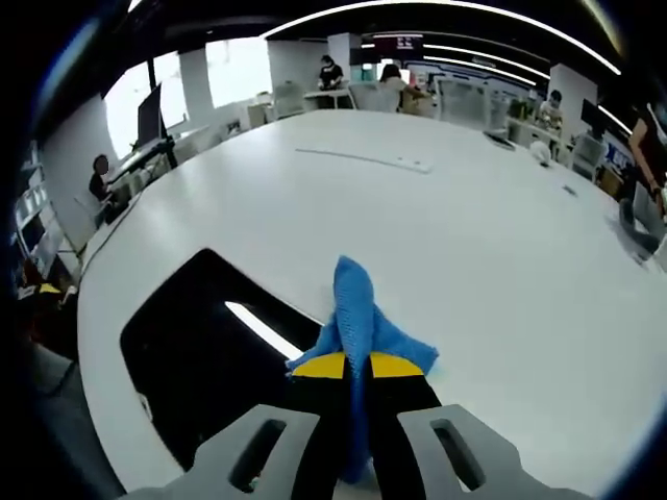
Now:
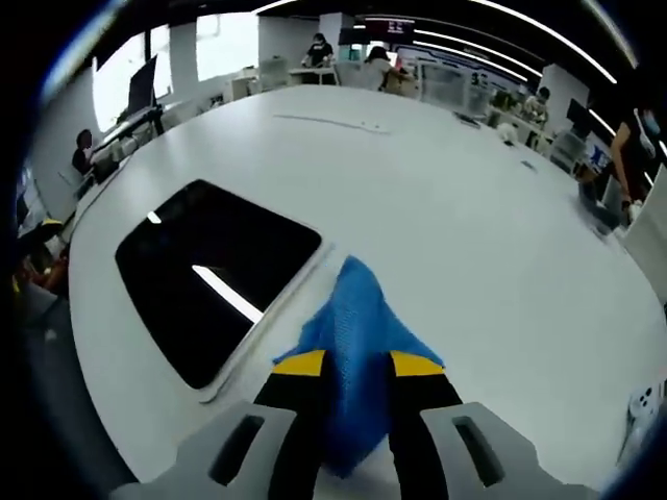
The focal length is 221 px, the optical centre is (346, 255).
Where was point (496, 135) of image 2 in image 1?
[530, 156]
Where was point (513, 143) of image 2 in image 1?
[548, 163]
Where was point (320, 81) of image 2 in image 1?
[335, 105]
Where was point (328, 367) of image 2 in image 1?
on the gripper
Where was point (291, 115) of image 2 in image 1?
[313, 149]
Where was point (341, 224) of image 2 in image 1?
hidden
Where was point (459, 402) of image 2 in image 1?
on the gripper
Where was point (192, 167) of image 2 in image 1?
[202, 221]
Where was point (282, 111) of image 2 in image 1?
[303, 145]
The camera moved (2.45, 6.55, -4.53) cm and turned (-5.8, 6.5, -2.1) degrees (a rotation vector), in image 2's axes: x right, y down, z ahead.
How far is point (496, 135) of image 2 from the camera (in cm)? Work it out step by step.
Same point in image 1: (530, 156)
Lens distortion: too large to triangulate
Depth: about 58.0 cm
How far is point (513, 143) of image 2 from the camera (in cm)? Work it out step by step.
Same point in image 1: (548, 163)
Lens distortion: too large to triangulate
Depth: about 55.4 cm
